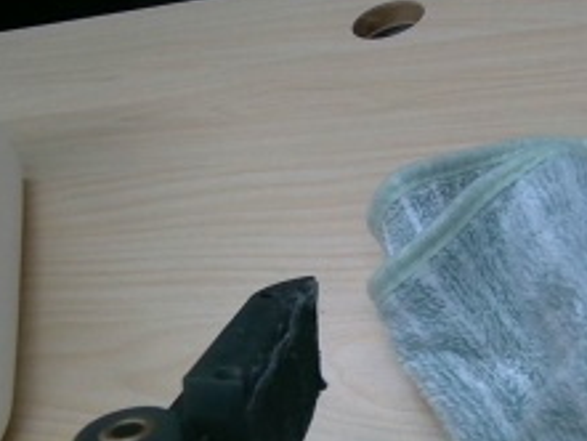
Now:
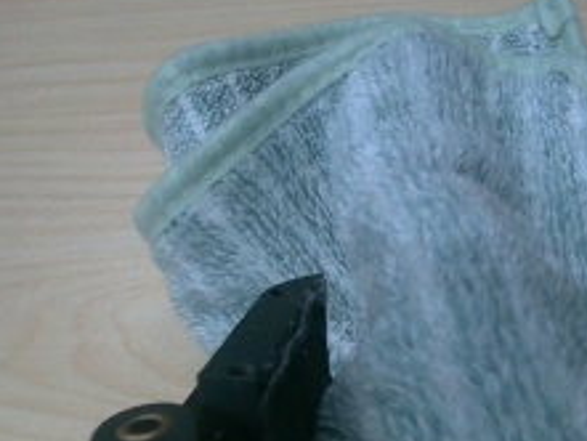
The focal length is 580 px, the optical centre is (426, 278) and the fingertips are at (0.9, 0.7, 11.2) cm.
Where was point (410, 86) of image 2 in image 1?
[568, 191]
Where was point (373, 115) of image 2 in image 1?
[544, 211]
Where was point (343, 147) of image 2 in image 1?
[524, 233]
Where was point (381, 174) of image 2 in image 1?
[563, 250]
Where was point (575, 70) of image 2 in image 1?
out of view
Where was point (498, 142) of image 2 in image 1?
out of view
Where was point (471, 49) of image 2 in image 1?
out of view
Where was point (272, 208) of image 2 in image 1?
[467, 276]
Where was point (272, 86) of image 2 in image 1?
[464, 190]
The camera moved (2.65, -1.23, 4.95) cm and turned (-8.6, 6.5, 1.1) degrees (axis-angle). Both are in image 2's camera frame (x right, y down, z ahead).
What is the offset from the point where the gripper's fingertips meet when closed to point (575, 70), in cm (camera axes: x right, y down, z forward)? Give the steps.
Same point in image 1: out of view, so can't triangulate
Depth by eye ≈ 15.9 cm
Right of the camera = (x - centre x) · depth / focal length = (575 - 426) · 15.9 / 580 = 4.1 cm
Down from the camera = (y - centre y) · depth / focal length = (70 - 278) · 15.9 / 580 = -5.7 cm
Offset = (right, down, depth) - fingertips = (4.1, -5.7, 15.9) - (0.9, 0.7, 11.2) = (3.2, -6.4, 4.7) cm
Would closing now pinch that exact spot? no
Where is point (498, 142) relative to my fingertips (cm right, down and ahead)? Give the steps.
Same point in image 1: out of view, so can't triangulate
Depth by eye ≈ 14.5 cm
Right of the camera = (x - centre x) · depth / focal length = (498 - 426) · 14.5 / 580 = 1.8 cm
Down from the camera = (y - centre y) · depth / focal length = (142 - 278) · 14.5 / 580 = -3.4 cm
Offset = (right, down, depth) - fingertips = (1.8, -3.4, 14.5) - (0.9, 0.7, 11.2) = (0.9, -4.1, 3.3) cm
Would closing now pinch that exact spot? no
